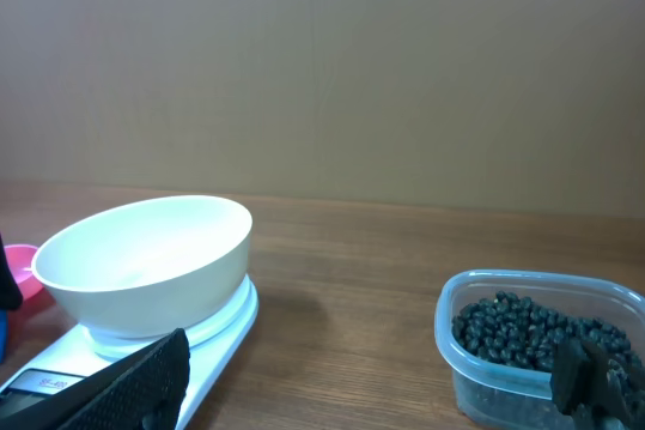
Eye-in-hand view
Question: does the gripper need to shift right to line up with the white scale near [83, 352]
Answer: no

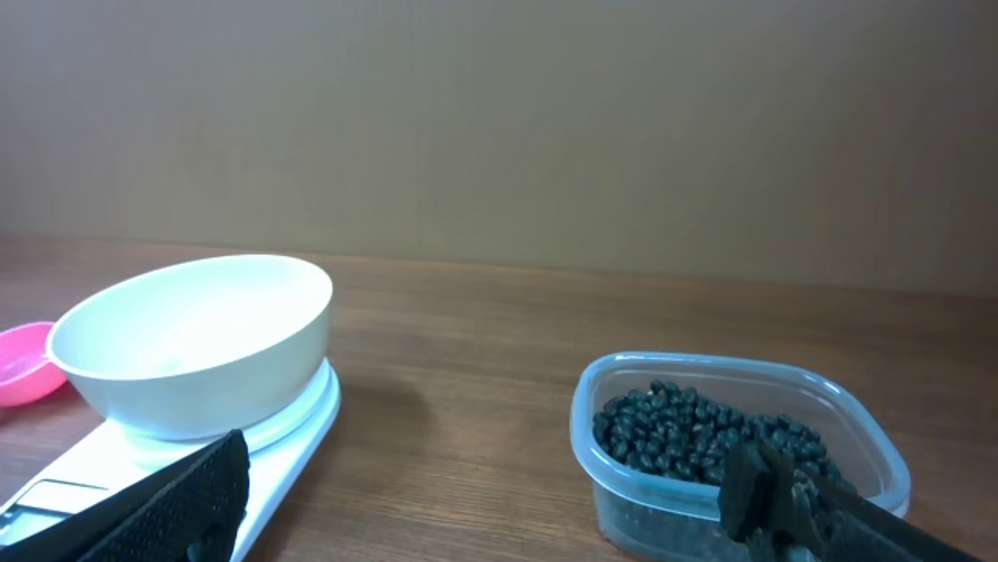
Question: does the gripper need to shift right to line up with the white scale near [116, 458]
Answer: no

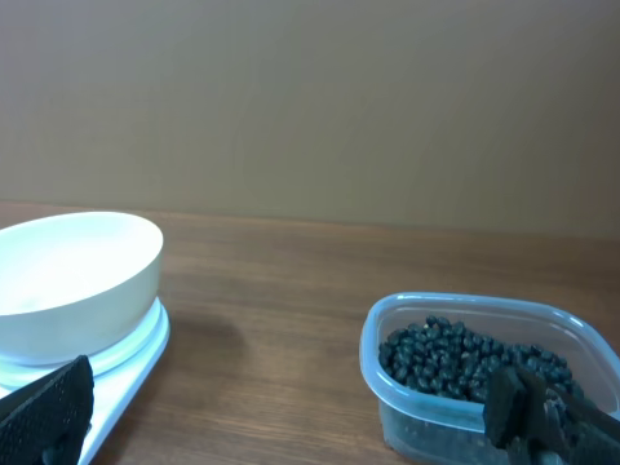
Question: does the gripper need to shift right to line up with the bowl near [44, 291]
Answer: no

